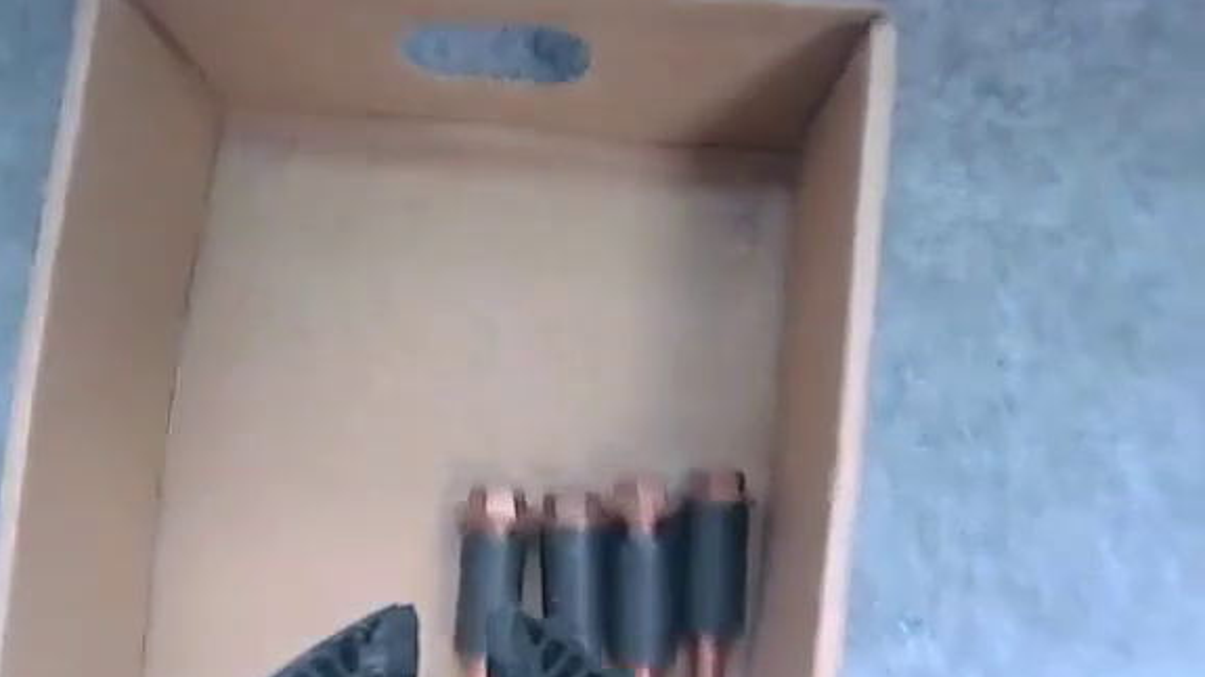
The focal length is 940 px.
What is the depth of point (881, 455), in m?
0.26
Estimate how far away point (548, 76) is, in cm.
27.9
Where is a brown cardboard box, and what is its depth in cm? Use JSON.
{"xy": [351, 284], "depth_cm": 28.7}
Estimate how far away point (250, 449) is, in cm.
28.3
